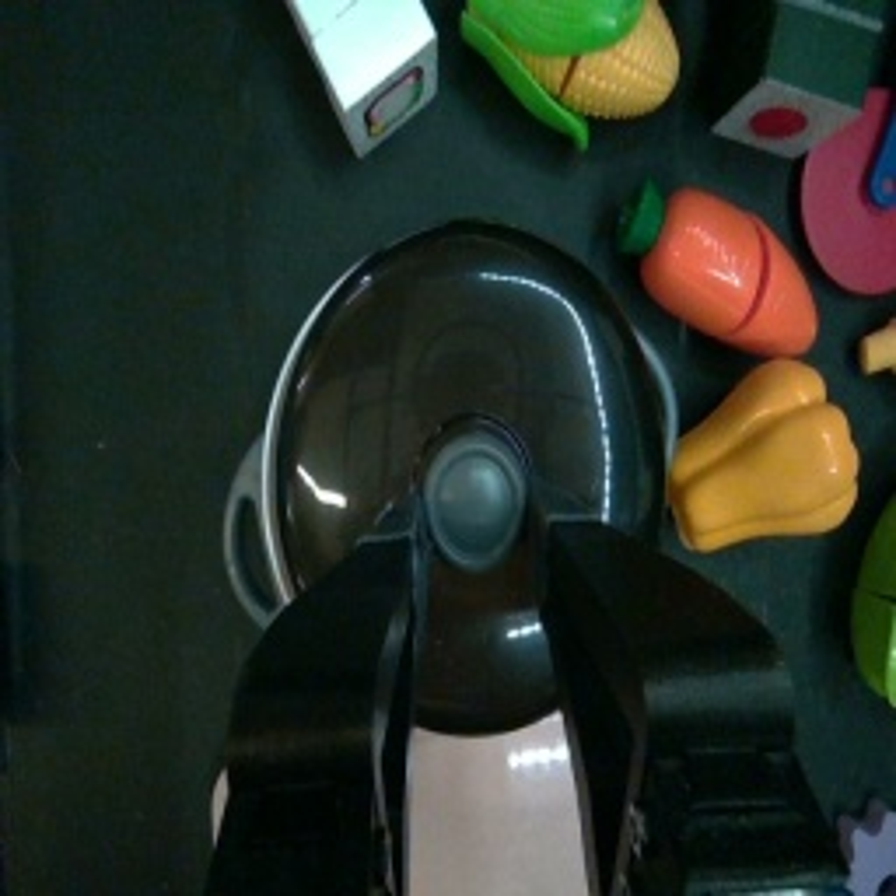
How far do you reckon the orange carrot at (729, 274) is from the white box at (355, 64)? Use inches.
roughly 5.9 in
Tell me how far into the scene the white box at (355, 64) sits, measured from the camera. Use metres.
roughly 0.197 m
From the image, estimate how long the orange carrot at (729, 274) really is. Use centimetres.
roughly 7.9 cm
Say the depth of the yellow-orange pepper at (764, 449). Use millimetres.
roughly 193 mm
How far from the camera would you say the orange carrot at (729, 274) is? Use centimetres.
roughly 20.5 cm
